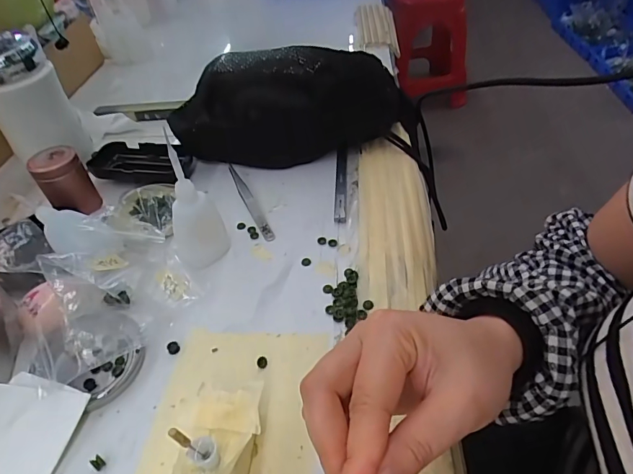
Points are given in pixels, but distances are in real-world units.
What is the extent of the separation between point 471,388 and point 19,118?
0.489 m

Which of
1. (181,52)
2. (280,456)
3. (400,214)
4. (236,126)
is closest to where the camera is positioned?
(280,456)

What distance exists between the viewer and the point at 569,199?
1.751 meters

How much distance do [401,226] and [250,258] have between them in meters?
0.140

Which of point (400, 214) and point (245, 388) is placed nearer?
point (245, 388)

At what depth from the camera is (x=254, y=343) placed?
12.77 inches

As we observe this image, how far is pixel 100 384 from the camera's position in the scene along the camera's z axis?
31.2cm

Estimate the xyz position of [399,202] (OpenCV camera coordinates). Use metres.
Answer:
(0.080, -0.033, 0.414)

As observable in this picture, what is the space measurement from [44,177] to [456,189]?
1.546 metres

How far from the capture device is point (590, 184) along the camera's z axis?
1.740 m

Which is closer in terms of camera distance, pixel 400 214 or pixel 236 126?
pixel 400 214

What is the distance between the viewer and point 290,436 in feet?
0.897

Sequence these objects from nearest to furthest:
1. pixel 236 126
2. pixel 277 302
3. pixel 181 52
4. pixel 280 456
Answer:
pixel 280 456 → pixel 277 302 → pixel 236 126 → pixel 181 52

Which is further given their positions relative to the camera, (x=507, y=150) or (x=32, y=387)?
(x=507, y=150)

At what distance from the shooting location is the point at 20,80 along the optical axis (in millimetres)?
424

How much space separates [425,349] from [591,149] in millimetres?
1899

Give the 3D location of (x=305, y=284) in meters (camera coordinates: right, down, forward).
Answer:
(-0.009, 0.040, 0.362)

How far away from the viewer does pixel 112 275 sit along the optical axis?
34.2 cm

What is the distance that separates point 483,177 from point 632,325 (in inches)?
63.48

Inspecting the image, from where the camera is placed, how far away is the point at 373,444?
0.567ft

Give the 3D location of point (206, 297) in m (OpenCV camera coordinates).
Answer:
(-0.090, 0.050, 0.353)

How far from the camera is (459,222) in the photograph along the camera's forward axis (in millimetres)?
1738

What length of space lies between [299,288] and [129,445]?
16.3 centimetres
